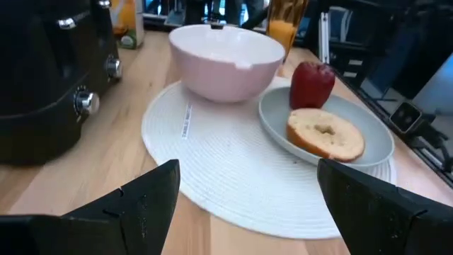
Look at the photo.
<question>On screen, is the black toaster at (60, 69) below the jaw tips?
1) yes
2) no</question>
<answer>2) no</answer>
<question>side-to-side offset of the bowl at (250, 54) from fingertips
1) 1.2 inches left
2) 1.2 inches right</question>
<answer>2) 1.2 inches right</answer>
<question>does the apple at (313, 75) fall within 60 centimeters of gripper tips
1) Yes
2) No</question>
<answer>1) Yes</answer>
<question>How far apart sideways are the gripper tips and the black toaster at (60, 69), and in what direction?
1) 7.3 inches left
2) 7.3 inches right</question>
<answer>1) 7.3 inches left</answer>
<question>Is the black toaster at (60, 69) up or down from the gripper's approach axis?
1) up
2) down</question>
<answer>1) up</answer>
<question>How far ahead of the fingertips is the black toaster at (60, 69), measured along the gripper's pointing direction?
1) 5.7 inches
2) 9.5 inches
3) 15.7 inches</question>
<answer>1) 5.7 inches</answer>
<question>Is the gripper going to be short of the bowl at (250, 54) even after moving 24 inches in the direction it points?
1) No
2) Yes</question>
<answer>1) No</answer>
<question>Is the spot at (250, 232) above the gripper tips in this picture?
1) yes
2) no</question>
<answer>2) no</answer>
